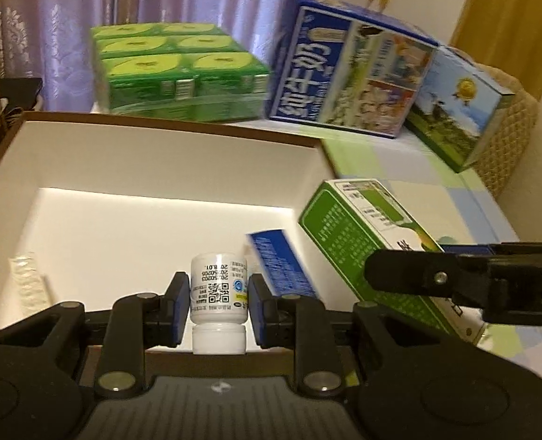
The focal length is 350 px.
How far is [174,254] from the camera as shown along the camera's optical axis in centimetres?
38.0

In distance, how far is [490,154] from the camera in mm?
916

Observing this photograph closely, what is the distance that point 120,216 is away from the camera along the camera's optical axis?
0.39 metres

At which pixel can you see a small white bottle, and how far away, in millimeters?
[219, 294], 142 millimeters

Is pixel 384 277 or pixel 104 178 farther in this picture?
pixel 104 178

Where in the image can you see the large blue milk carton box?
(347, 60)

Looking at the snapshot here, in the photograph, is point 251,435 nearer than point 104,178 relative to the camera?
Yes

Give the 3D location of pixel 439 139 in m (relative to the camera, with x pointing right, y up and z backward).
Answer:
(0.373, 0.167, -0.691)

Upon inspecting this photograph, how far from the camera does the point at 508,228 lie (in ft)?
2.00

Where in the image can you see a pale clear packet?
(29, 280)

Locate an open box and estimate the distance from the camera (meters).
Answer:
(154, 159), 0.378 meters

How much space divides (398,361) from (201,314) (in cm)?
9.0

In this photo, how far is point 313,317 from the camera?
0.09 metres

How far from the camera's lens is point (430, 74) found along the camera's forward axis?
25.63 inches

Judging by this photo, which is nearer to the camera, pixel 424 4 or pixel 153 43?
pixel 153 43

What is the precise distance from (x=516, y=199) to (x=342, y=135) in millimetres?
832

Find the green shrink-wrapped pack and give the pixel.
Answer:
(178, 70)

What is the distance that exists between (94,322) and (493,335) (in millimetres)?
522

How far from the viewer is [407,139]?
2.360 ft

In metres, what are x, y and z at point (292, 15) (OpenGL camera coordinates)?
(0.043, 0.314, -0.480)

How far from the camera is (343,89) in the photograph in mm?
589

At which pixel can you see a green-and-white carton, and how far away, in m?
(361,244), 0.169 m

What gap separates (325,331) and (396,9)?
110.8 cm
